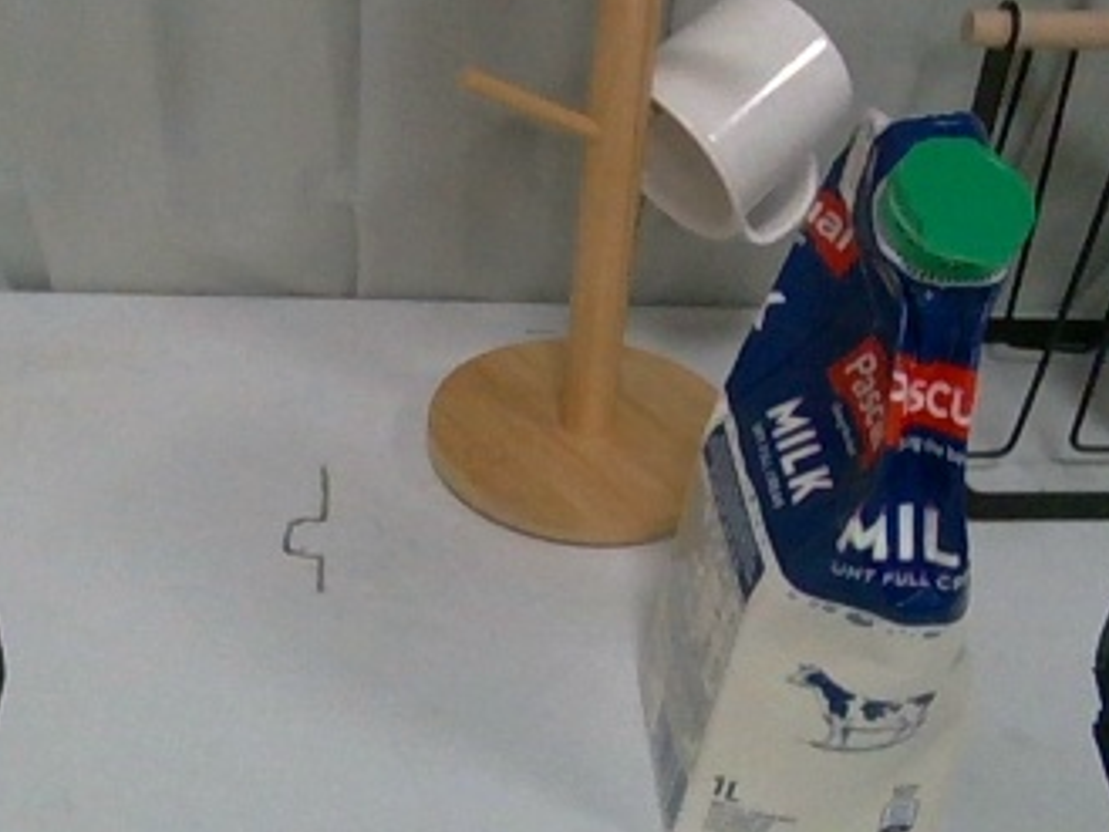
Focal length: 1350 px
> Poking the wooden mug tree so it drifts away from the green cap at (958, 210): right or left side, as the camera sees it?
right
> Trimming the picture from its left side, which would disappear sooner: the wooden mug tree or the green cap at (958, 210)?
the wooden mug tree
